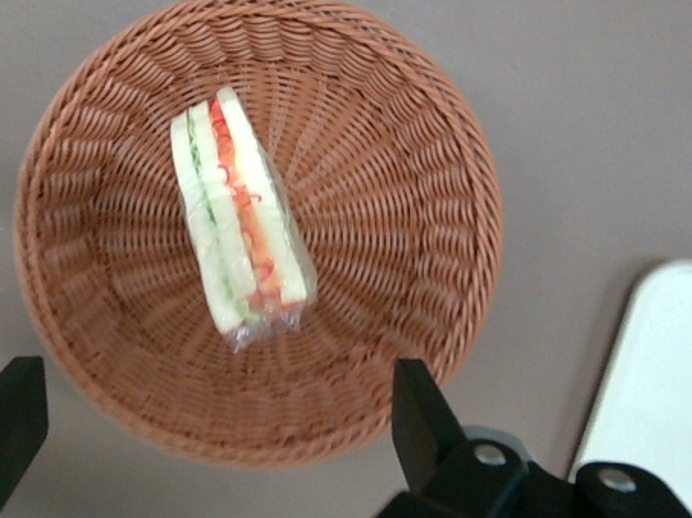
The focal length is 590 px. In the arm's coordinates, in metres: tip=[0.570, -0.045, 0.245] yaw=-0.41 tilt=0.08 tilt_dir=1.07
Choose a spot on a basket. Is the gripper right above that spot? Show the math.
Basket: pixel (445, 262)
Going straight down, the gripper lands at: (239, 264)
Gap right in the image ≈ 0.128 m
Gap up in the image ≈ -0.022 m
Image right, in the arm's axes = (cos(yaw), sin(yaw)) = (cos(-0.41), sin(-0.41)) = (0.917, -0.399)
Image up, in the arm's axes = (-sin(yaw), cos(yaw)) = (0.399, 0.917)
Move = gap right × image right + gap up × image up = 0.128 × (0.917, -0.399) + (-0.022) × (0.399, 0.917) = (0.109, -0.071) m
Goal = tip + move = (0.570, -0.045) + (0.109, -0.071) = (0.679, -0.116) m
Length of the move = √(0.109² + (-0.071)²) = 0.130 m
Lined up (within 0.02 m)? 0.130 ≥ 0.02, so no
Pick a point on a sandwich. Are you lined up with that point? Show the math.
Sandwich: pixel (238, 217)
Going straight down, the gripper lands at: (239, 264)
Gap right in the image ≈ -0.001 m
Gap up in the image ≈ 0.020 m
Image right, in the arm's axes = (cos(yaw), sin(yaw)) = (cos(-0.41), sin(-0.41)) = (0.917, -0.399)
Image up, in the arm's axes = (-sin(yaw), cos(yaw)) = (0.399, 0.917)
Move = gap right × image right + gap up × image up = -0.001 × (0.917, -0.399) + 0.020 × (0.399, 0.917) = (0.007, 0.019) m
Goal = tip + move = (0.570, -0.045) + (0.007, 0.019) = (0.577, -0.026) m
Length of the move = √(0.007² + 0.019²) = 0.02025 m
Lined up (within 0.02 m)? 0.02025 ≥ 0.02, so no
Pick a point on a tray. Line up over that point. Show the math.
Tray: pixel (683, 399)
Going straight down, the gripper lands at: (239, 264)
Gap right in the image ≈ 0.313 m
Gap up in the image ≈ -0.132 m
Image right, in the arm's axes = (cos(yaw), sin(yaw)) = (cos(-0.41), sin(-0.41)) = (0.917, -0.399)
Image up, in the arm's axes = (-sin(yaw), cos(yaw)) = (0.399, 0.917)
Move = gap right × image right + gap up × image up = 0.313 × (0.917, -0.399) + (-0.132) × (0.399, 0.917) = (0.234, -0.246) m
Goal = tip + move = (0.570, -0.045) + (0.234, -0.246) = (0.804, -0.291) m
Length of the move = √(0.234² + (-0.246)²) = 0.340 m
Lined up already (within 0.02 m)? 0.340 ≥ 0.02, so no
